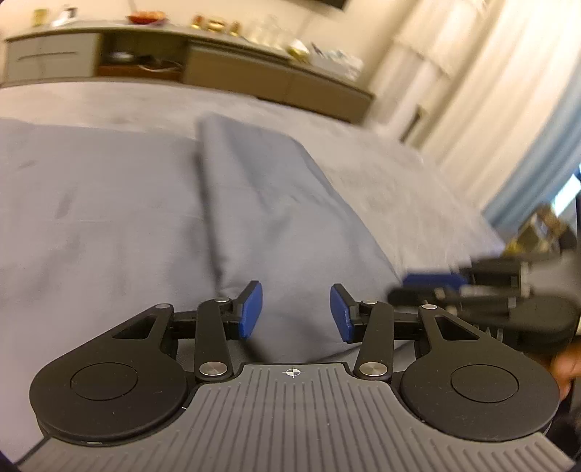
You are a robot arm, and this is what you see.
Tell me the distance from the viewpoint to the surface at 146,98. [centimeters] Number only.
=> 31.6
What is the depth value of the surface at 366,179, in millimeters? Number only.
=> 379
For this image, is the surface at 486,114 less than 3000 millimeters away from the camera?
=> Yes
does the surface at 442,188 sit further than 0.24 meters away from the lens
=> Yes
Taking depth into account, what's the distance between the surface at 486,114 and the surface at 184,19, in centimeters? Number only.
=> 202.4
